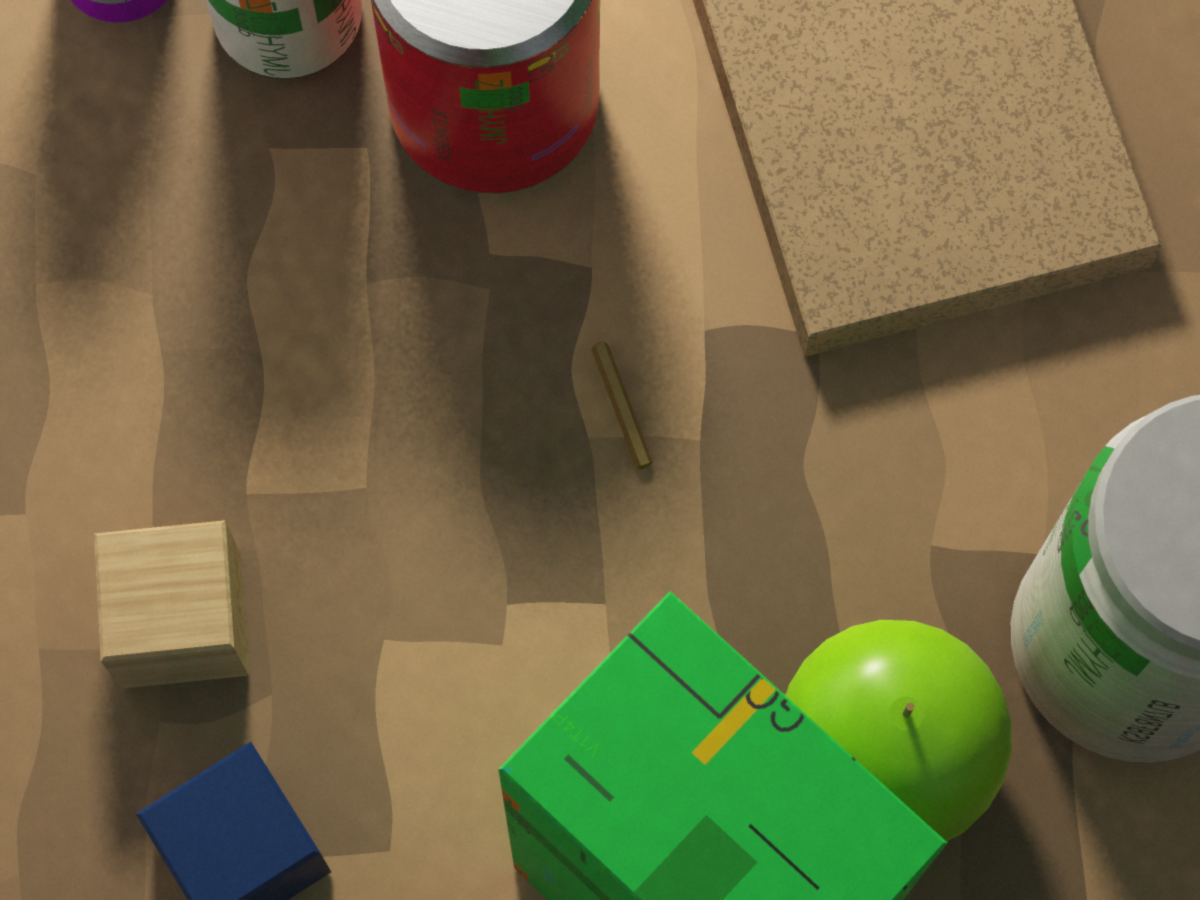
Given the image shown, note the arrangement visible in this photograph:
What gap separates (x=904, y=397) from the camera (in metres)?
0.933

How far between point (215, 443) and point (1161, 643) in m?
0.333

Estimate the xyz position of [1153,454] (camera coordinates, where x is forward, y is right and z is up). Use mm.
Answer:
(774, 157, -1)

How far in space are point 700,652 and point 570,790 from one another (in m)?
0.051

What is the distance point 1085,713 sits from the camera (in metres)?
0.857

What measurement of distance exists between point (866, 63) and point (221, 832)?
1.124 feet

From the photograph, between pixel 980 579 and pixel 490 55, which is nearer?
pixel 490 55

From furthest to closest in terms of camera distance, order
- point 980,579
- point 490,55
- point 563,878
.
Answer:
point 980,579 > point 490,55 > point 563,878

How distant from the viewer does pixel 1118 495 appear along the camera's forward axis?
77.1 cm

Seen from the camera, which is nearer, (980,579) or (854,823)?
(854,823)

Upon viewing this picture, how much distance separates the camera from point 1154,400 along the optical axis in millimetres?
933

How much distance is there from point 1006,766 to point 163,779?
272 mm

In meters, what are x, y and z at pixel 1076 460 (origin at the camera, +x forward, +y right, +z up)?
(0.926, 0.161, -0.004)

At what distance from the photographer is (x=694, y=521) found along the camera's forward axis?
0.919 m

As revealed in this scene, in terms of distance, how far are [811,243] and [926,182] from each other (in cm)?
4.6

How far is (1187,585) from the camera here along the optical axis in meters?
0.763

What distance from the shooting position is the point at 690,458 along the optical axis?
926 millimetres

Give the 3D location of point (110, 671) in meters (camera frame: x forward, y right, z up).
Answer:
(0.876, -0.157, -0.071)

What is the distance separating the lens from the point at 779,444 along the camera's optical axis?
928mm

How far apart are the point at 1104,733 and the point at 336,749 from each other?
248 mm

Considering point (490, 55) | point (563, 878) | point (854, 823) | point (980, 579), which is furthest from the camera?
point (980, 579)

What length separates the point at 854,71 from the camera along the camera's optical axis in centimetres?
94.6
